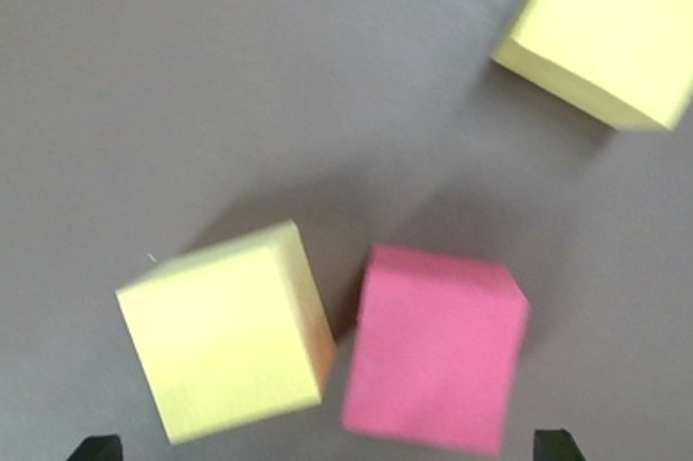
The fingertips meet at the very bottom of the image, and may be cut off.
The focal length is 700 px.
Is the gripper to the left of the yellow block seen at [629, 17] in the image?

Yes.

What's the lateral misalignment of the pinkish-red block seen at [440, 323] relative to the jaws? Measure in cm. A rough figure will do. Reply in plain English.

The side-to-side move that centers the gripper on the pinkish-red block seen at [440, 323] is 4cm right.

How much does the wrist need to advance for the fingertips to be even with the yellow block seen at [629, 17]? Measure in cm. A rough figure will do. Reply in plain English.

Along the tool axis, the yellow block seen at [629, 17] sits beyond the tool tip by 8cm.

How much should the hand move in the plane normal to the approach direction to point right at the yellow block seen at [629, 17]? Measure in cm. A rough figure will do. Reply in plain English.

The sideways and vertical offset from the gripper's axis to the yellow block seen at [629, 17] is 10cm right and 11cm up.

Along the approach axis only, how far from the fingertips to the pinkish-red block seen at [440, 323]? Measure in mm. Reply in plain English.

The fingertips would draw even with the pinkish-red block seen at [440, 323] after a forward move of 91mm.

